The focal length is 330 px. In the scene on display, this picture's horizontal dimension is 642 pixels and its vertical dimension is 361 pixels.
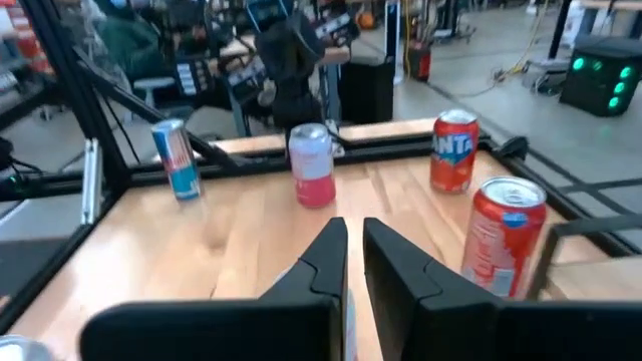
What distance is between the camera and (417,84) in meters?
3.90

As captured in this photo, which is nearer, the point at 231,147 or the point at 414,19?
the point at 231,147

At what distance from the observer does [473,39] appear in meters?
5.23

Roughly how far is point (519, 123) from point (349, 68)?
150.0 cm

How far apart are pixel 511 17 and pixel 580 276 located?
22.108 ft

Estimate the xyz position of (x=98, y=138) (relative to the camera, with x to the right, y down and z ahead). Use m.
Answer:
(-0.396, -0.075, 0.580)

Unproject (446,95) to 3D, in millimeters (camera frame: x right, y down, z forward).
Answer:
(1350, -905, 3458)

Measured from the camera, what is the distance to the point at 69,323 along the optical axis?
1.219 ft

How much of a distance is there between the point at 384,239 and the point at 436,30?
19.475 feet

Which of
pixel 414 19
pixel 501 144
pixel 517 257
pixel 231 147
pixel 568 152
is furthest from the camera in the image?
pixel 414 19

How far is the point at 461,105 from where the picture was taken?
10.399 ft

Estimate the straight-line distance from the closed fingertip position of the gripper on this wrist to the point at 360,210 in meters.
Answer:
0.40

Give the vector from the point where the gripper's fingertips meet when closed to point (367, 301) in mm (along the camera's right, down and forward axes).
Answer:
(43, 115, 252)

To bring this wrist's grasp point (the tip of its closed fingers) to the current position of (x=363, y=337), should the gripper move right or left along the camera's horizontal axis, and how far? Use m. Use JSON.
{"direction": "right", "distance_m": 0.033}

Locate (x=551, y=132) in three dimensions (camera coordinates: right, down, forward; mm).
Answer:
(1806, -375, 2525)

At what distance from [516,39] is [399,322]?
20.337 ft

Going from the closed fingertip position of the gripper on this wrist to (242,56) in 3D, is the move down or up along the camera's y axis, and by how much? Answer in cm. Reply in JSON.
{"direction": "up", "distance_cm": 17.3}

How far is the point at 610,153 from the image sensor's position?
2173mm

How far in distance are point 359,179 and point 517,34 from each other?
6.08m

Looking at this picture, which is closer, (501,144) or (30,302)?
(30,302)

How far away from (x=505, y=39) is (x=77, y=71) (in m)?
6.06

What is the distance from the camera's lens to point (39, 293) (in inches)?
16.53

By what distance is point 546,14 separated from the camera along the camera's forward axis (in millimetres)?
4508

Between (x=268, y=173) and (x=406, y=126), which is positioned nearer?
(x=268, y=173)

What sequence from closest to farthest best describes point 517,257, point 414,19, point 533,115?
point 517,257 → point 533,115 → point 414,19

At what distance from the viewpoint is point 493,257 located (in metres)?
0.32

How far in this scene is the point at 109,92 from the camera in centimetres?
54.5
